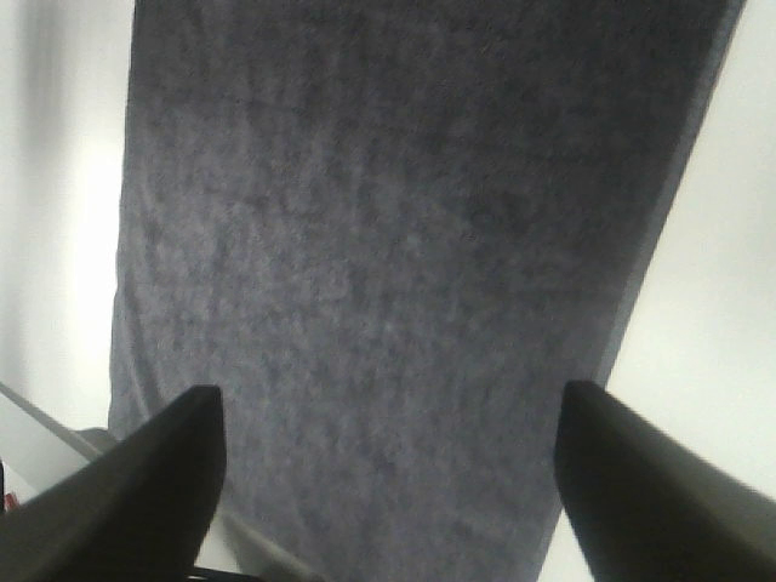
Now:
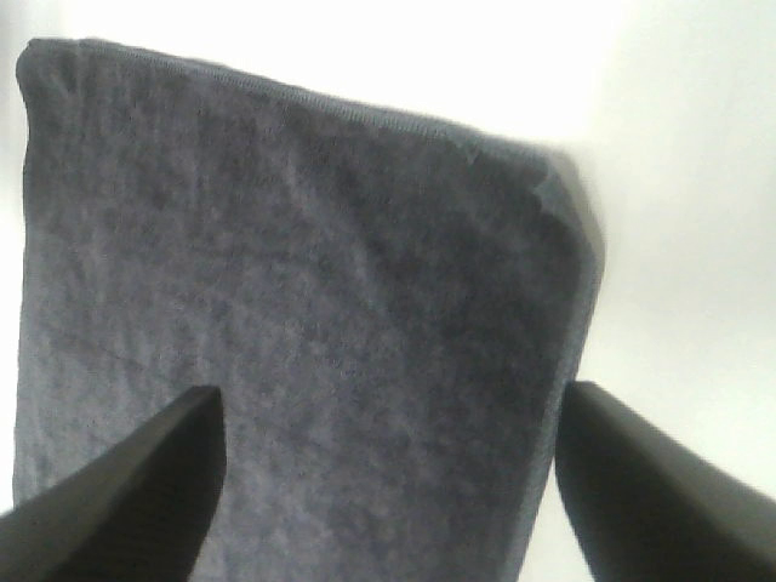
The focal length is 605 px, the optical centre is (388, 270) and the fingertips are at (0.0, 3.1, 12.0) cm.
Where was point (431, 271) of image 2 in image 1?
out of view
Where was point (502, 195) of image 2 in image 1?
out of view
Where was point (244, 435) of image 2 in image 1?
[377, 149]
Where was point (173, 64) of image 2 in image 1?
out of view
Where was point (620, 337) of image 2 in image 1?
out of view
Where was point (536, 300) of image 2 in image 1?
out of view
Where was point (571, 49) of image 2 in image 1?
out of view
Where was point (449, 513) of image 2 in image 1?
[597, 173]
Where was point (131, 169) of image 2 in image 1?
out of view
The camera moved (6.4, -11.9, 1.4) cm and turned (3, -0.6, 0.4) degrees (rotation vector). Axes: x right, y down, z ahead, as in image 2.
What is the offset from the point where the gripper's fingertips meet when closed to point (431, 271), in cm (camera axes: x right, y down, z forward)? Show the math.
Match in image 1: out of view, so can't triangulate
Estimated depth: about 22.9 cm
Right of the camera = (x - centre x) * depth / focal length = (431 - 388) * 22.9 / 605 = 1.6 cm
Down from the camera = (y - centre y) * depth / focal length = (271 - 270) * 22.9 / 605 = 0.0 cm
Offset = (right, down, depth) - fingertips = (1.6, 0.0, 22.9) - (0.0, 3.1, 12.0) = (1.6, -3.1, 10.9) cm
Between the fingers? no
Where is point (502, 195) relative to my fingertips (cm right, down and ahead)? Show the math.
Match in image 1: out of view, so can't triangulate
Estimated depth: about 21.4 cm
Right of the camera = (x - centre x) * depth / focal length = (502 - 388) * 21.4 / 605 = 4.0 cm
Down from the camera = (y - centre y) * depth / focal length = (195 - 270) * 21.4 / 605 = -2.7 cm
Offset = (right, down, depth) - fingertips = (4.0, -2.7, 21.4) - (0.0, 3.1, 12.0) = (4.0, -5.8, 9.4) cm
Between the fingers? no
